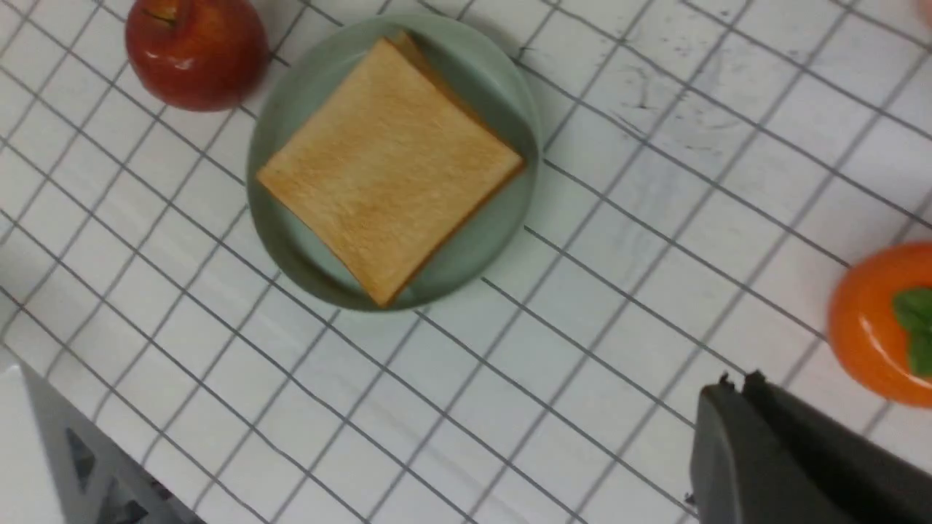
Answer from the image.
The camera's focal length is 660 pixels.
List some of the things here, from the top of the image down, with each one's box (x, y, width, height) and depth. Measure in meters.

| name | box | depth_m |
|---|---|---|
| red apple | [125, 0, 144, 111] | 0.385 |
| green plate | [246, 15, 295, 296] | 0.408 |
| toasted bread slice | [258, 39, 266, 268] | 0.384 |
| orange tomato | [828, 243, 104, 165] | 0.308 |

